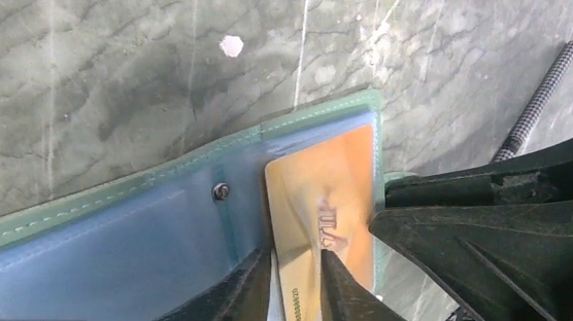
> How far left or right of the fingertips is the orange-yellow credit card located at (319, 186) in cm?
Right 0.2 cm
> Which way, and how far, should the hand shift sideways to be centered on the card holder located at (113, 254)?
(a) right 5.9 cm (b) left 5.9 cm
(b)
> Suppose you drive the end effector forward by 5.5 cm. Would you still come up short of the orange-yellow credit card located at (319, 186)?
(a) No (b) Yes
(a)
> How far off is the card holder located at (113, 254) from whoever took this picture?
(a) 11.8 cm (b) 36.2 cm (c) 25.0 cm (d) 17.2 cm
(a)
